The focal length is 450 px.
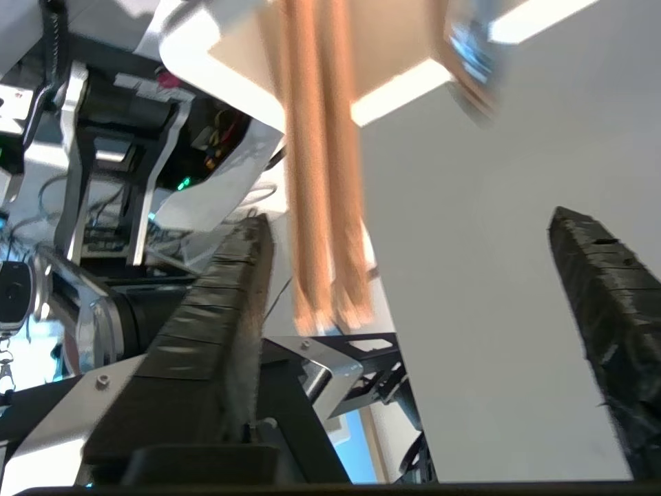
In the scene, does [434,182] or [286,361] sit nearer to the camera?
[434,182]

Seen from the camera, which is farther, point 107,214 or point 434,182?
point 107,214

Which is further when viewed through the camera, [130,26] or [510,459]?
[130,26]

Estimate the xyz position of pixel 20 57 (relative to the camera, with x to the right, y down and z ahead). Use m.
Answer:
(-0.322, -0.198, 0.498)

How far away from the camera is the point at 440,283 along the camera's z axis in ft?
0.718

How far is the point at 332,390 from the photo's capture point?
540 millimetres

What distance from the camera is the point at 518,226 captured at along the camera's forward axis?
199 mm

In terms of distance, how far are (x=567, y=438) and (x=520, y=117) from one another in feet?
0.463

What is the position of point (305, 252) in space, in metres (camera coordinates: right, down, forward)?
(-0.009, 0.002, 0.163)

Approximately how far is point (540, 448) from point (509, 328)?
0.052 metres

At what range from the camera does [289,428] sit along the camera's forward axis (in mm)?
434

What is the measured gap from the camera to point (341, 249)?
6.52 inches

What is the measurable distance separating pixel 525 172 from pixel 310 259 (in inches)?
4.27

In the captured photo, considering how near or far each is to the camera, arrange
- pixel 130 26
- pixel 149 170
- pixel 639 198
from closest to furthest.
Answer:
pixel 639 198 → pixel 130 26 → pixel 149 170

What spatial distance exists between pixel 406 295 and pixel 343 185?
0.083 meters

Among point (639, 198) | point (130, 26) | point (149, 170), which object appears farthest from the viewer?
point (149, 170)

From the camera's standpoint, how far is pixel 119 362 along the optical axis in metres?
0.414

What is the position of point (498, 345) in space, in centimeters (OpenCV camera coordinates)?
(7.6, 4.4, 19.7)

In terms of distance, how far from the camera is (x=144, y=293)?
50.3cm

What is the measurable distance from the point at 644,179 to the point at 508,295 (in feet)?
0.241

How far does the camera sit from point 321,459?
1.383ft

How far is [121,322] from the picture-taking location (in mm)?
461

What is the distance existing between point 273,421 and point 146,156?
1.477 feet
